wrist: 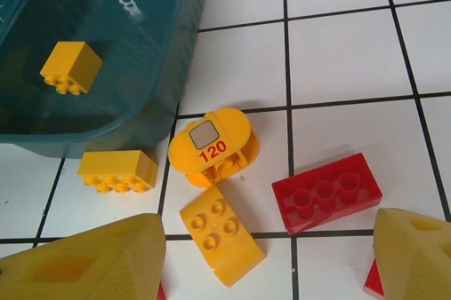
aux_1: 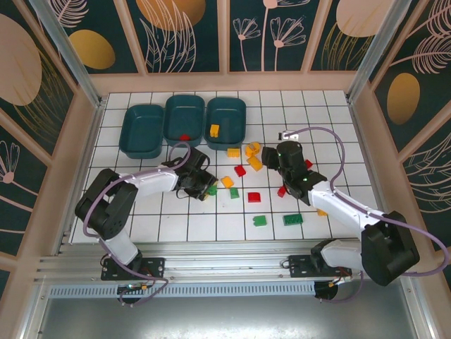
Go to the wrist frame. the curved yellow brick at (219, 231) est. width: 3 centimeters
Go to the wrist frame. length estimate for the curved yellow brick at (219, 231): 6 centimeters
